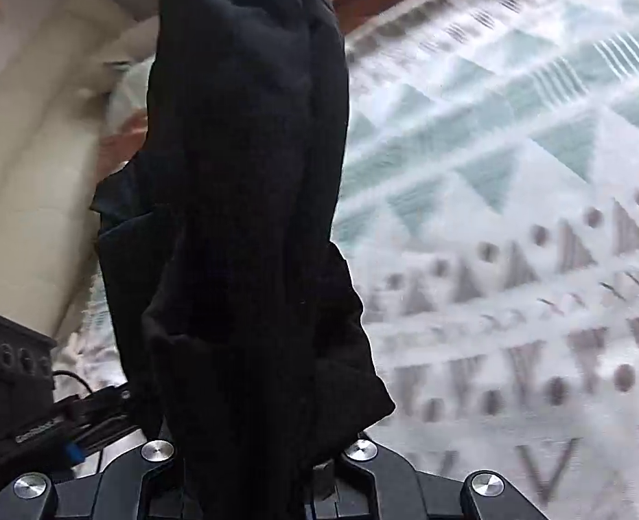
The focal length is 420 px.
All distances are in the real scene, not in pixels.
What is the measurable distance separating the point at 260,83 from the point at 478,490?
0.310ft

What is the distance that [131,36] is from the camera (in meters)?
1.24

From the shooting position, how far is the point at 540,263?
0.942ft

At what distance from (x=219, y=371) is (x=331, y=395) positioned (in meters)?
0.03

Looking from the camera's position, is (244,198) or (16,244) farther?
(16,244)

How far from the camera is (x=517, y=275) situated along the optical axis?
29.7cm

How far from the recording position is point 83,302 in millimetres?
1110

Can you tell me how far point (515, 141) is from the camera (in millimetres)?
358

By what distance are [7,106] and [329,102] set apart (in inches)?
57.80

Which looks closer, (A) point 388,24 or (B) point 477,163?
(B) point 477,163

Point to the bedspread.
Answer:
(571, 211)

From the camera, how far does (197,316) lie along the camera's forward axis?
9.0 centimetres

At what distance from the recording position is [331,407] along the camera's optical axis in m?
0.10

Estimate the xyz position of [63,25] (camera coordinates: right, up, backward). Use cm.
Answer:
(-94.1, 91.3, -126.9)

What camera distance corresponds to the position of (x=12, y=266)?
969 mm

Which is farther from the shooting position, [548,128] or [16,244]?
[16,244]

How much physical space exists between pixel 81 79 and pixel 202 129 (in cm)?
155.6

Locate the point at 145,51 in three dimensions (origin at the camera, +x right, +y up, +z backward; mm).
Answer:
(-549, 688, -1224)
